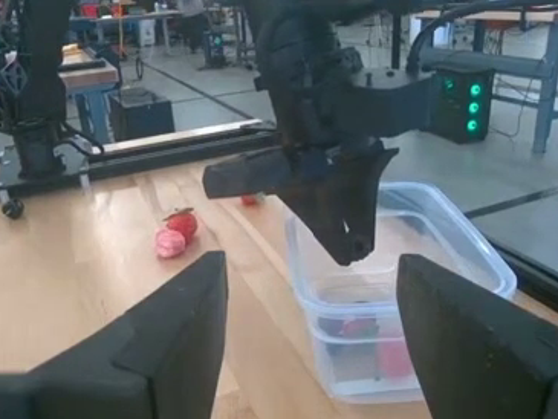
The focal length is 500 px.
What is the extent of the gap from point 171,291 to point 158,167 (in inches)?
27.35

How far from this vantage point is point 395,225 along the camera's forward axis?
0.426m

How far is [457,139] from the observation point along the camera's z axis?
343.3 centimetres

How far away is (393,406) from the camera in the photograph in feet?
1.014

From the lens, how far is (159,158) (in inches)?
29.80

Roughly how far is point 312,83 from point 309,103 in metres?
0.013

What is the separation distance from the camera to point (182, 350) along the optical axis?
0.073 metres

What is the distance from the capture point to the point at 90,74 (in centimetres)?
194.3

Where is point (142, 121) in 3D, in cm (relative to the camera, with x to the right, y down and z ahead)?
(-74.5, -48.0, 268.7)

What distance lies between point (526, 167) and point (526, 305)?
296.9 centimetres

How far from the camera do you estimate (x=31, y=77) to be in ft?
1.970

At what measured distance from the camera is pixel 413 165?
318.9 centimetres

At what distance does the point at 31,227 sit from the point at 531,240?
7.167 feet

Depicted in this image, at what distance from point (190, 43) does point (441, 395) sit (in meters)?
5.234

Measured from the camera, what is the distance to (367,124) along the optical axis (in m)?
0.318

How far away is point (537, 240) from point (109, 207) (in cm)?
211.7

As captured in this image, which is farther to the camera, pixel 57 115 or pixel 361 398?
pixel 57 115

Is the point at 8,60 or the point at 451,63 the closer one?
the point at 8,60

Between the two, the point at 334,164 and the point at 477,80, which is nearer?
the point at 334,164

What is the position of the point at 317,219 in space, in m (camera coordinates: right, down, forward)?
(0.027, 0.007, 0.360)

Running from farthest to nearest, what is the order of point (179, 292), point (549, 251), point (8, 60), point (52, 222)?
1. point (549, 251)
2. point (8, 60)
3. point (52, 222)
4. point (179, 292)

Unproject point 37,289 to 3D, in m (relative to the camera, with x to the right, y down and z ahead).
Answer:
(-0.225, 0.075, 0.453)

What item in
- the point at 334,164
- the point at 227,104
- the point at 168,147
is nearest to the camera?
the point at 334,164
